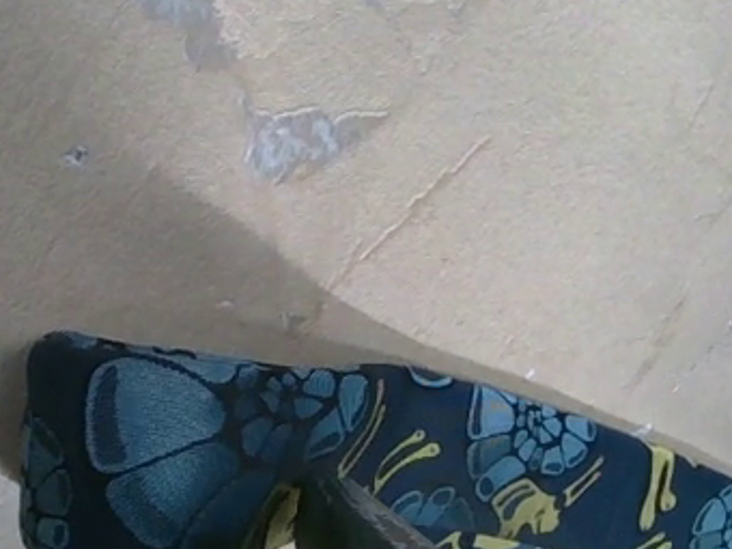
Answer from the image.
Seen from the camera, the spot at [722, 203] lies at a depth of 9.6 in.
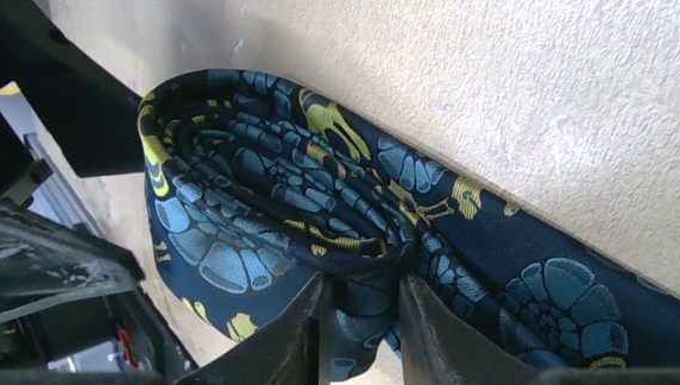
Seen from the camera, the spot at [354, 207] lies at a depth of 6.1 in.
